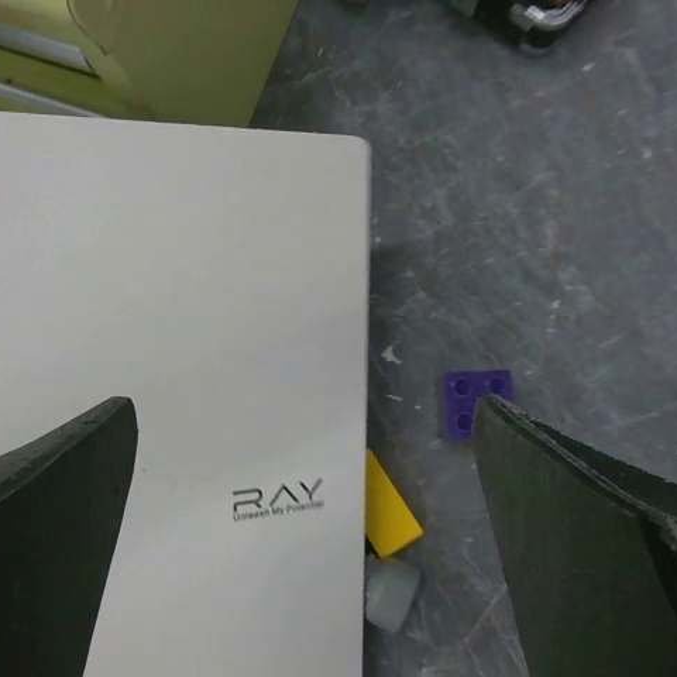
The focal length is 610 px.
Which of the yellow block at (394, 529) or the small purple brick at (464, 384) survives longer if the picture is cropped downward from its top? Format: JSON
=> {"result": "the yellow block"}
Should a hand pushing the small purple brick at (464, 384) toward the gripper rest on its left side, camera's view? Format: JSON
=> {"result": "no"}
